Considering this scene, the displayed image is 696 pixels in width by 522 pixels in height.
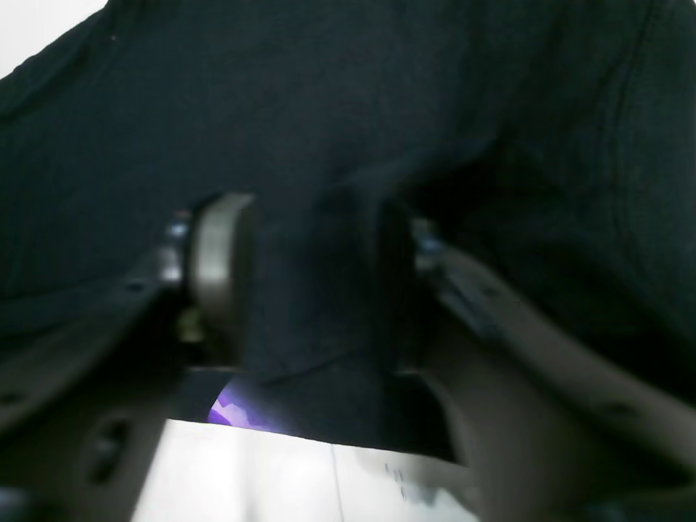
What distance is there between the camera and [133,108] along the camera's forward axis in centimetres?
28.8

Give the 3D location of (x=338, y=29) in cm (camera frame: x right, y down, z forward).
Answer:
(-0.5, -12.5, 21.5)

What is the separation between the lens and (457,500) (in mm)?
188

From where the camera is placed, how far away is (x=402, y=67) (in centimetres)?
19.9

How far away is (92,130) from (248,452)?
27.9 cm

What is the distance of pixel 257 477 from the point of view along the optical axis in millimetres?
239

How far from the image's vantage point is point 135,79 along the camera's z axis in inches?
11.26

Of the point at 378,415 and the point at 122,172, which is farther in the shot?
the point at 122,172

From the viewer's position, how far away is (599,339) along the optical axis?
0.148 metres

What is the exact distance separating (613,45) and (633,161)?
5.4 centimetres

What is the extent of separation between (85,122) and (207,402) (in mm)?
251

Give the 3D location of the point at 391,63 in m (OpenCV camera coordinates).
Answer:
(0.021, -0.099, 0.202)

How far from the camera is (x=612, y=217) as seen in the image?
14.2 cm

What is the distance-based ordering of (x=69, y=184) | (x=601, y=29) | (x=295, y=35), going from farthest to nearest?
(x=69, y=184), (x=295, y=35), (x=601, y=29)

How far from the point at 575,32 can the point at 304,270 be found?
15.0 cm

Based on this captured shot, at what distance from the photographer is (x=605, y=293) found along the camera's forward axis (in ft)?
0.475

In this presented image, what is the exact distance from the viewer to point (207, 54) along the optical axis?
0.837ft

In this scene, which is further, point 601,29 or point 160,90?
point 160,90

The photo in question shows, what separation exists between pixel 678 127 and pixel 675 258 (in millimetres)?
50

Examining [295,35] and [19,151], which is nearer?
[295,35]

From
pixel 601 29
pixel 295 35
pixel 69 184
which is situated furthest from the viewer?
pixel 69 184

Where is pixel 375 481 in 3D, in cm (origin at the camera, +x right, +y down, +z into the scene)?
(1.4, 11.3, 20.5)

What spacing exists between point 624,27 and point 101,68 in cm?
34.3
